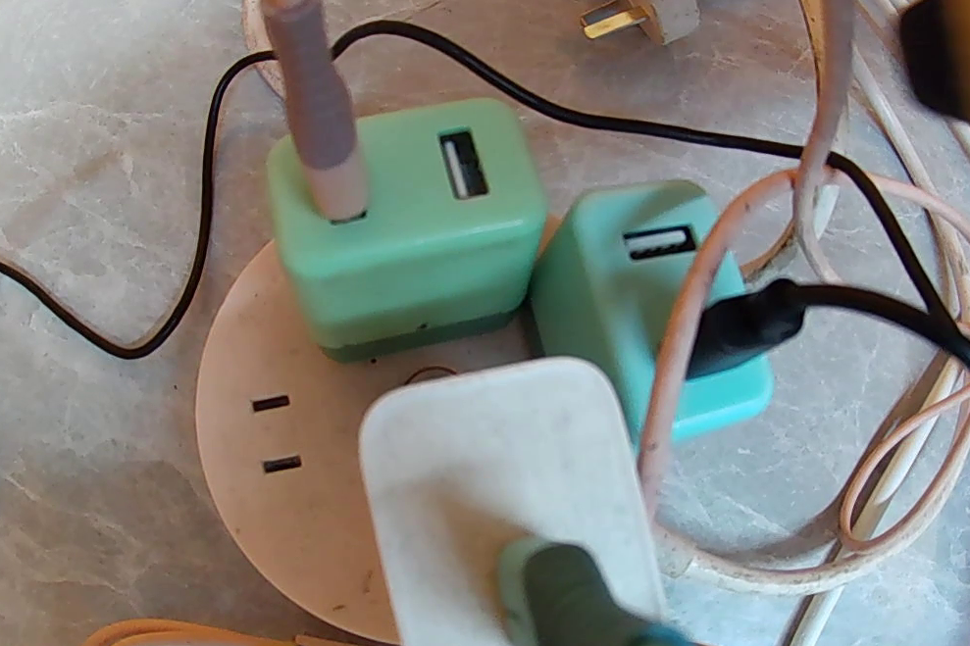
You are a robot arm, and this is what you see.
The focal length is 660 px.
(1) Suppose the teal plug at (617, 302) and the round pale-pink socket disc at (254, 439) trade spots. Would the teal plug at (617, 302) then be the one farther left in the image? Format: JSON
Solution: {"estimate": "yes"}
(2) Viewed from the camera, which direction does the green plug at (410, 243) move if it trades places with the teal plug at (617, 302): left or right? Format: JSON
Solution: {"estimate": "right"}
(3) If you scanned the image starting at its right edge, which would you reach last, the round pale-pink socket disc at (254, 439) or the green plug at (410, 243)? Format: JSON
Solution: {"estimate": "the round pale-pink socket disc"}
